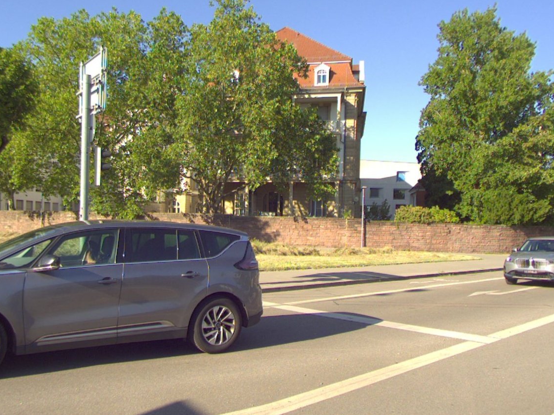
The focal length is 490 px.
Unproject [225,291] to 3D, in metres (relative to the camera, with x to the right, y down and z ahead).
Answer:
(-0.68, 1.07, 6.35)

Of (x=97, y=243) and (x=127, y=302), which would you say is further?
(x=97, y=243)

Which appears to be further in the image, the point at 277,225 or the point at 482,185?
the point at 482,185

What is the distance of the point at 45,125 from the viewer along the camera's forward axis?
1462 inches

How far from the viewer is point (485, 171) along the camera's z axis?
47849 millimetres

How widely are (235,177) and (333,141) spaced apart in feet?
40.2

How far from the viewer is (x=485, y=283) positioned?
16.1m

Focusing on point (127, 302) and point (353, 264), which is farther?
point (353, 264)

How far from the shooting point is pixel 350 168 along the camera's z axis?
5095cm

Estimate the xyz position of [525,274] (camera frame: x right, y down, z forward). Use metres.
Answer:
(7.88, 2.11, 16.62)

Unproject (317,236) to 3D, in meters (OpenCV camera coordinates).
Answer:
(3.05, 2.19, 38.39)

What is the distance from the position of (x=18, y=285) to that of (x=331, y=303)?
23.7ft

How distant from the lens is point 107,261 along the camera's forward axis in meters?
5.51

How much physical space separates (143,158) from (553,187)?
3385 centimetres

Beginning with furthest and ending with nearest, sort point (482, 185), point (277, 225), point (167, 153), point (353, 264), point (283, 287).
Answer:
point (482, 185)
point (277, 225)
point (167, 153)
point (353, 264)
point (283, 287)

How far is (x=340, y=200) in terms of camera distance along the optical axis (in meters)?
51.0

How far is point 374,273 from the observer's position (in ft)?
57.8

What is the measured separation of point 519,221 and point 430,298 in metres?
34.2

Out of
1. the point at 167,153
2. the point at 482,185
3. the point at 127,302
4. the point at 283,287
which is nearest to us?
the point at 127,302

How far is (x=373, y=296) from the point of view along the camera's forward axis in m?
12.2

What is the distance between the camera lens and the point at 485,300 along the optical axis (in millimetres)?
12089

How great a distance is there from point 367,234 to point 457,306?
1089 inches

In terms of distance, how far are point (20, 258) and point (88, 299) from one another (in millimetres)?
854
